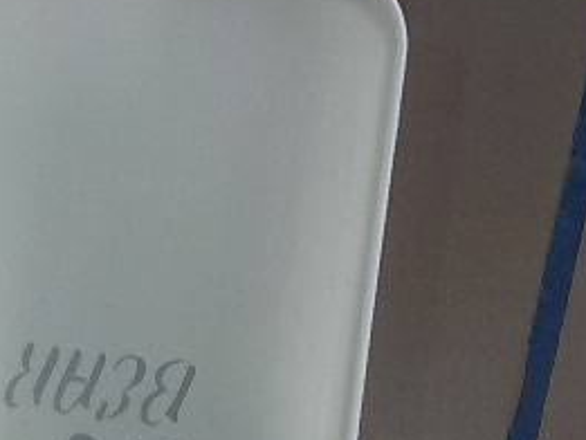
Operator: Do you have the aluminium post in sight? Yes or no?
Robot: no
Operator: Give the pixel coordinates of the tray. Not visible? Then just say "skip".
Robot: <14, 245>
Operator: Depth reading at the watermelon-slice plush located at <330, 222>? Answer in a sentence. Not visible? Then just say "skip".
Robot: skip
